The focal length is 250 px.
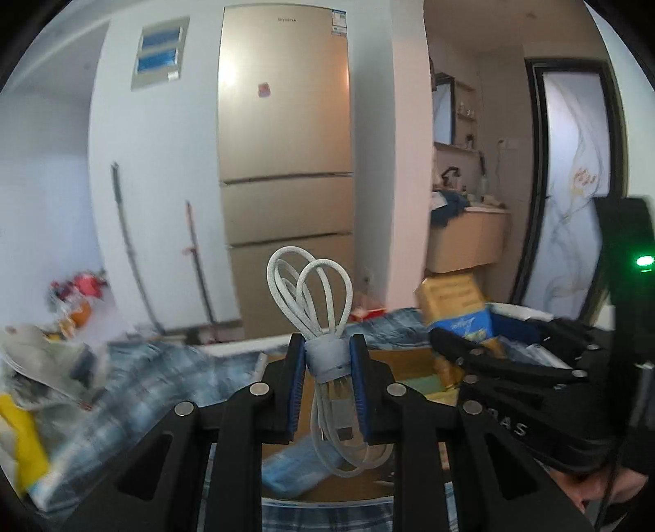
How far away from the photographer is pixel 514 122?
1280 mm

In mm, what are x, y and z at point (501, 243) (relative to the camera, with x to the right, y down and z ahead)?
(1295, -242, 1539)

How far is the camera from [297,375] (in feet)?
0.295

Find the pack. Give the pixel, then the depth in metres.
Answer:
[454, 303], 0.174 metres

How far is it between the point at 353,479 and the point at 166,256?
4.992 feet

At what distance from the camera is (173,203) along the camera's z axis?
1.195m

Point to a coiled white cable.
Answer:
[314,294]

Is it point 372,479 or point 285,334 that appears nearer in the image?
point 372,479

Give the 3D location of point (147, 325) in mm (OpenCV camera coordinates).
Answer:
(-1244, 345, 1398)

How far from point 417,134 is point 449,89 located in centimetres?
98.0

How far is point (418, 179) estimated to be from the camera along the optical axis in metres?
1.146

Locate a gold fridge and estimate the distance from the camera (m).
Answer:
[287,164], 0.869 m

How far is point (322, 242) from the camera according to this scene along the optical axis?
102.9 cm

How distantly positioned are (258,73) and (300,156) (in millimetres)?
391

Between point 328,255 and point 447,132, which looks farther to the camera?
point 447,132

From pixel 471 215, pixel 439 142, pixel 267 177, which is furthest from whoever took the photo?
pixel 439 142

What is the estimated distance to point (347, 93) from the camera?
0.815 meters

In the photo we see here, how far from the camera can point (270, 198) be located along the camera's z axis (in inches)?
35.48

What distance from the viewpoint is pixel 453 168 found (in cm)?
145.9

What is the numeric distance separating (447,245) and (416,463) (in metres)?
1.498
